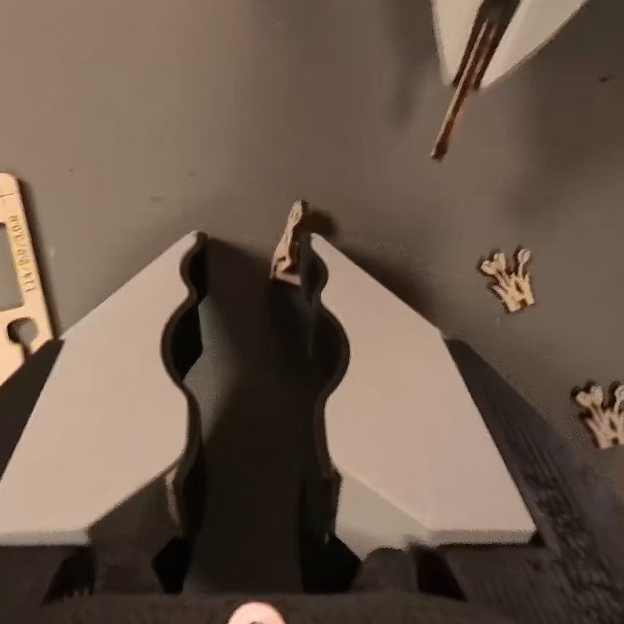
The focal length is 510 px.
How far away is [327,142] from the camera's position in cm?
17.0

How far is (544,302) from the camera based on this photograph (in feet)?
0.600

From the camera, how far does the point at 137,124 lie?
0.153 m

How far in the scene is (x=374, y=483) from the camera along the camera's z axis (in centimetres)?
7.1

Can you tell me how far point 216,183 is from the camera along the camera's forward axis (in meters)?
0.157

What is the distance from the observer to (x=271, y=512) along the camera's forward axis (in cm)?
14.6

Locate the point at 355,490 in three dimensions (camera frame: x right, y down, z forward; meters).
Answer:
(0.005, 0.024, 0.071)

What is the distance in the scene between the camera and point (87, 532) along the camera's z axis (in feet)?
0.202

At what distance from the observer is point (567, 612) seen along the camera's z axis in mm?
61

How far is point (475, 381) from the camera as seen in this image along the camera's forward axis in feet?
0.296
